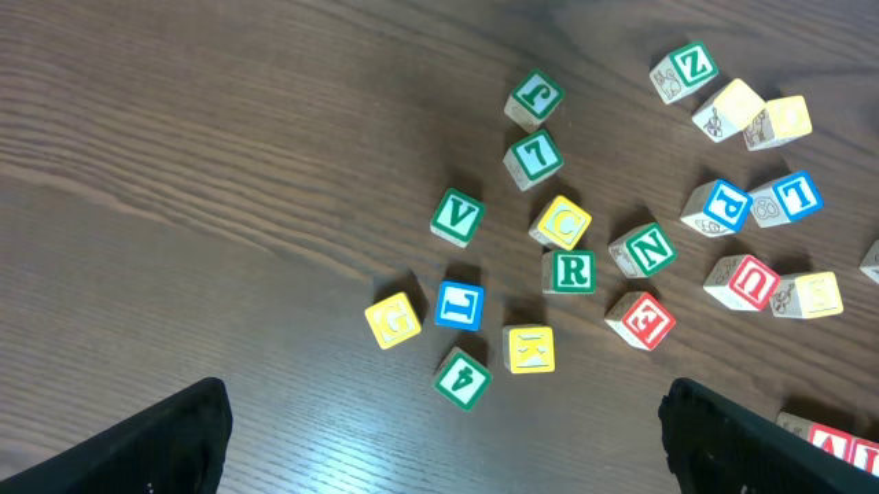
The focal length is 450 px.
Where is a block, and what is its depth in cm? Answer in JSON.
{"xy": [684, 70], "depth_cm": 33.2}
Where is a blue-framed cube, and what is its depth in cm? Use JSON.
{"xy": [462, 297], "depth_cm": 30.7}
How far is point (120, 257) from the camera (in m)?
0.332
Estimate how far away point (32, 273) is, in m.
0.329
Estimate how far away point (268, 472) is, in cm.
31.9
